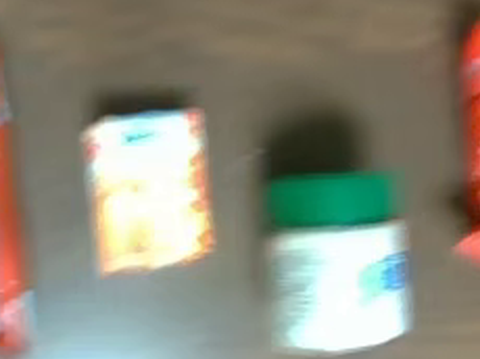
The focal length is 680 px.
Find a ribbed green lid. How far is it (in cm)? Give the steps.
Location: (345, 199)
Endpoints: (267, 203), (392, 197)
Size in the image = √((392 - 267)² + (203 - 197)²) = 125 px
Actual size ≈ 6.1 cm
Distance = focal length × actual size / size in the image = 680 × 6.1 / 125 = 33.2 cm
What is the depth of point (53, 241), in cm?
35.6
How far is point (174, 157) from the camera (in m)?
0.339
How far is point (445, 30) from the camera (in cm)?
39.7
